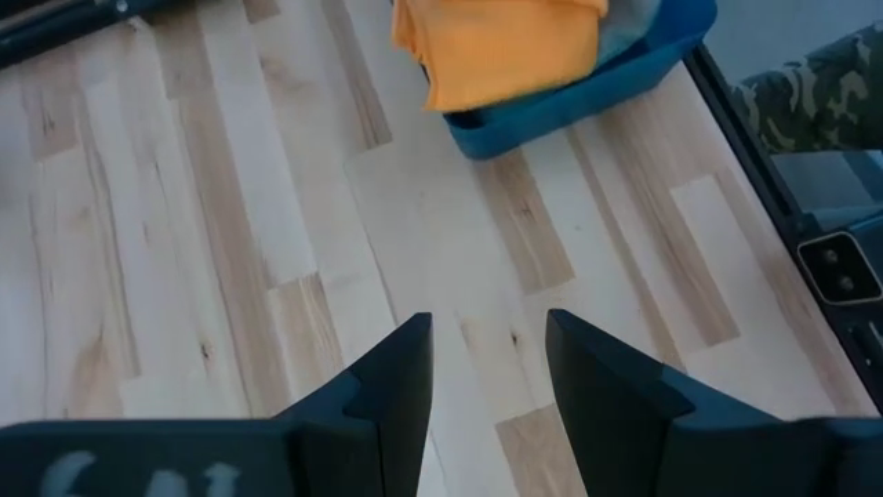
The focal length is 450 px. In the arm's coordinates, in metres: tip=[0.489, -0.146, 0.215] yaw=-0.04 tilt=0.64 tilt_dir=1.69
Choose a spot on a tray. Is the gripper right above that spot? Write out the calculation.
Tray: at (593, 95)
Spot straight below the gripper: (498, 365)
Error right in the picture ≈ 0.071 m
Error up in the picture ≈ 0.175 m
Picture right, in the arm's axes = (cos(yaw), sin(yaw)) = (cos(-0.04), sin(-0.04)) = (0.999, -0.040)
Picture up, in the arm's axes = (-sin(yaw), cos(yaw)) = (0.040, 0.999)
Move = error right × picture right + error up × picture up = 0.071 × (0.999, -0.040) + 0.175 × (0.040, 0.999) = (0.078, 0.172) m
Goal = tip + move = (0.489, -0.146) + (0.078, 0.172) = (0.567, 0.026) m
Distance to move = √(0.078² + 0.172²) = 0.189 m
Lined up (within 0.02 m)? 0.189 ≥ 0.02, so no
